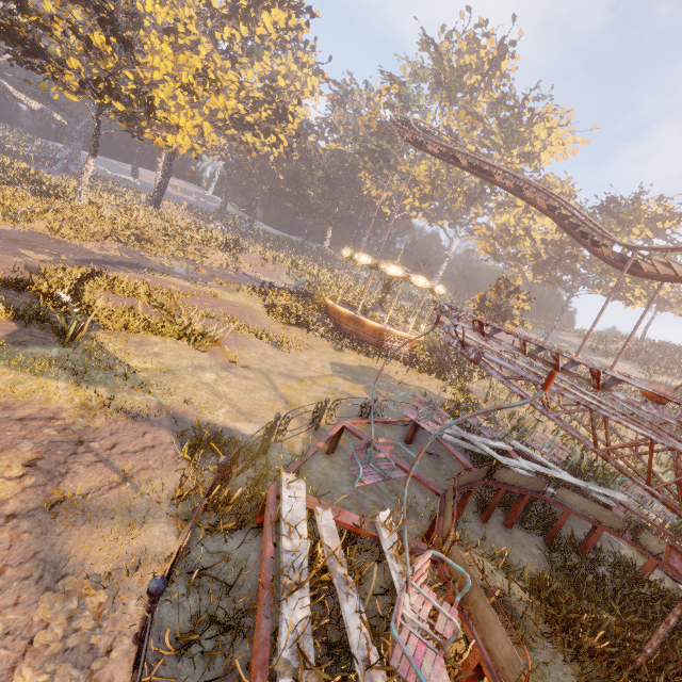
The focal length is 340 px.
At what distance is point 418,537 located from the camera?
6.75 meters

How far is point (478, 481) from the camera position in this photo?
772cm

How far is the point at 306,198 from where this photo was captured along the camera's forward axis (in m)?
57.5

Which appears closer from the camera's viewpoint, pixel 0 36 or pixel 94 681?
pixel 94 681

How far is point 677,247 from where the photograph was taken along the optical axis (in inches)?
538

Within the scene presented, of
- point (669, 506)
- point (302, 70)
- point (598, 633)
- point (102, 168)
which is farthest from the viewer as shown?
point (102, 168)

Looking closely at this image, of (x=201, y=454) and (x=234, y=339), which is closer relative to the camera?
(x=201, y=454)

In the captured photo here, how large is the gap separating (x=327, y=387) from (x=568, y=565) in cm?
794

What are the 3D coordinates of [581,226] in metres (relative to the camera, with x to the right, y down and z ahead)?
(12.99, -6.19, 18.44)

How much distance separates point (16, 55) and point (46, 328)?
22.4 meters

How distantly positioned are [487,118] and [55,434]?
188 ft

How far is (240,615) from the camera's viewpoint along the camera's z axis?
3.89m

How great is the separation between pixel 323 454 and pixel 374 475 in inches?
123

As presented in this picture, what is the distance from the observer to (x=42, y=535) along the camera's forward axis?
3871mm

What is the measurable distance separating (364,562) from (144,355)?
7.36m

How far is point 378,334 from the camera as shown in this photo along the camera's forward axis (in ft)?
73.1

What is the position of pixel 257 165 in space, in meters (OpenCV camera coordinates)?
(-16.54, -34.67, 67.44)

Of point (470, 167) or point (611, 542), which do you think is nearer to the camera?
point (611, 542)

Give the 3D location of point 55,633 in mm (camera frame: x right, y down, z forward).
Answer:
(-2593, 2661, 3102)

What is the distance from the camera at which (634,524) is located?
11062mm

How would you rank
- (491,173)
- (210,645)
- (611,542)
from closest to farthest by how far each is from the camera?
1. (210,645)
2. (611,542)
3. (491,173)

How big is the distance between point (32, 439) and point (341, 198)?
2665 inches

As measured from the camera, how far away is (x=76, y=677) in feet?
9.48
